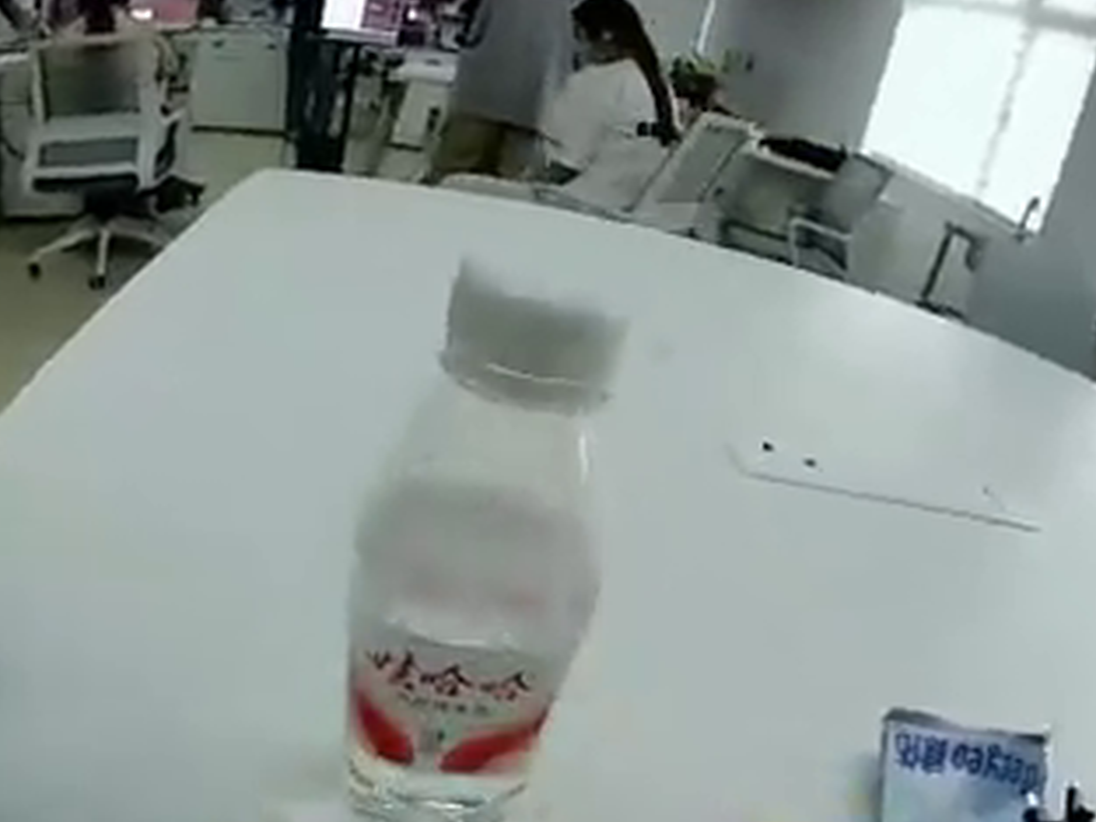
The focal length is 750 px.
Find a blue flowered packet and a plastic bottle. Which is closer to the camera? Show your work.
Blue flowered packet: at (954, 781), depth ≈ 26.1 cm
Plastic bottle: at (477, 564), depth ≈ 13.9 cm
Compare the depths: 13.9 < 26.1
Closer to the camera: plastic bottle
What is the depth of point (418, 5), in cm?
265.2
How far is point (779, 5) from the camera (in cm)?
468.3
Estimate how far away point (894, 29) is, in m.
3.434
